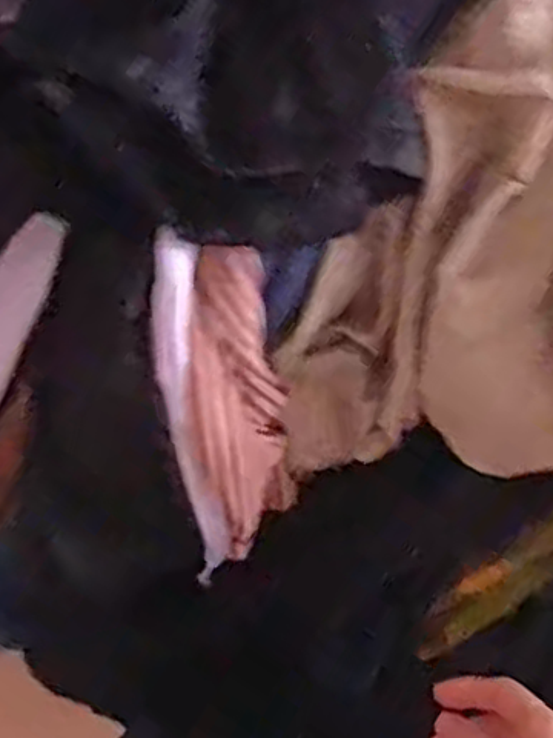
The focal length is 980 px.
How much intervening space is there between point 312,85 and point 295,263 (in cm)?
9.4

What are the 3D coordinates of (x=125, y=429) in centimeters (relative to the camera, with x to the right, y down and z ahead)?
(-9.1, 3.7, 60.9)

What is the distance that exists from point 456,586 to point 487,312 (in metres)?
0.211

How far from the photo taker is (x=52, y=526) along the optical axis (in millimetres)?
625

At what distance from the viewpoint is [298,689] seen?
65.1cm

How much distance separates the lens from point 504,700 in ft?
1.557

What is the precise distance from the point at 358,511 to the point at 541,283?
20.4 centimetres

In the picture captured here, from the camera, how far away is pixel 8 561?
0.627 m

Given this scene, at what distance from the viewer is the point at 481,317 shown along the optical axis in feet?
1.757

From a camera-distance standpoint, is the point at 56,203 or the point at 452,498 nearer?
the point at 56,203

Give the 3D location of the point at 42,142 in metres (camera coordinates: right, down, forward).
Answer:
(-0.124, -0.122, 0.535)

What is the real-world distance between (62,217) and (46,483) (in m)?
0.167

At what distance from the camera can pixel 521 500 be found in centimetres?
63.7

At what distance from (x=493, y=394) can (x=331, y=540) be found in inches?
6.72

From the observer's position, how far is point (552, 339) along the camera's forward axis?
52.1cm

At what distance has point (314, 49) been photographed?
47.9 centimetres

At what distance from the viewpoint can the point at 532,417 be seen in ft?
1.719

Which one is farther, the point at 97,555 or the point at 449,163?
the point at 97,555

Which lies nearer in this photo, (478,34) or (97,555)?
(478,34)

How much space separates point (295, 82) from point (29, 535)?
327 millimetres

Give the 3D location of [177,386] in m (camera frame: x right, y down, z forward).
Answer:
(-0.051, 0.009, 0.515)
